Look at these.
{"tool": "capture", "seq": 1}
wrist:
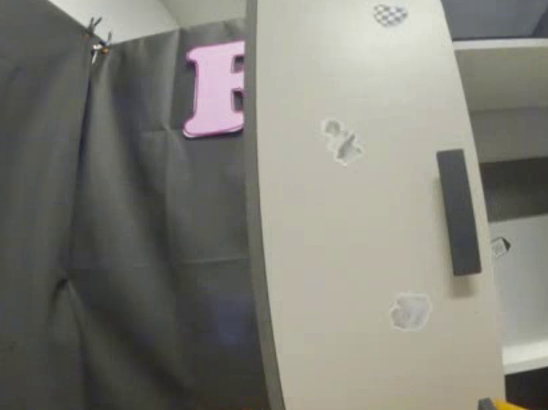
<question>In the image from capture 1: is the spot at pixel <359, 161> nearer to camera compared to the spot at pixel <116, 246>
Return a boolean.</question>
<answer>True</answer>
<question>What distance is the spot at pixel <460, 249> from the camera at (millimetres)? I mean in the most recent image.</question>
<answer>397</answer>
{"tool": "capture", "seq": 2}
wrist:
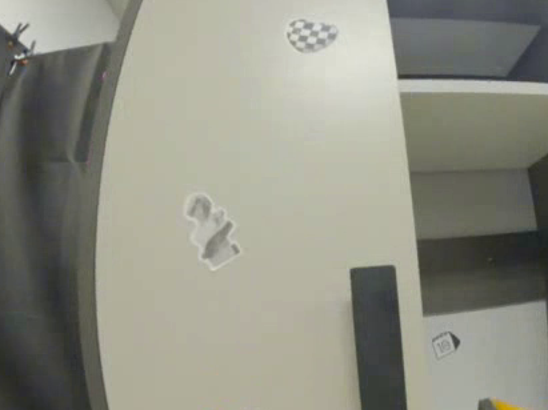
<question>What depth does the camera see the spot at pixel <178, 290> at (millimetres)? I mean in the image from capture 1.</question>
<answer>1067</answer>
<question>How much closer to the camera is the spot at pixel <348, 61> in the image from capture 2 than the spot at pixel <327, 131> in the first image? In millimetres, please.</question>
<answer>150</answer>
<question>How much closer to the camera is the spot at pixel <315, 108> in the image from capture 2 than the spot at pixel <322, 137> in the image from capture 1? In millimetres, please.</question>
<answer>160</answer>
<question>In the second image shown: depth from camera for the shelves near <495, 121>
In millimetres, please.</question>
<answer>434</answer>
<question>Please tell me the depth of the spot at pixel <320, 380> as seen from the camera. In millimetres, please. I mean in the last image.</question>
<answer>284</answer>
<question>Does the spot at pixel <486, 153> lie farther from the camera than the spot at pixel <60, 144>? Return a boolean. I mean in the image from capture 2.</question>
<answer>False</answer>
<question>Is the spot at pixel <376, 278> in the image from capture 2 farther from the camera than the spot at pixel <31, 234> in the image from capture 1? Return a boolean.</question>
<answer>False</answer>
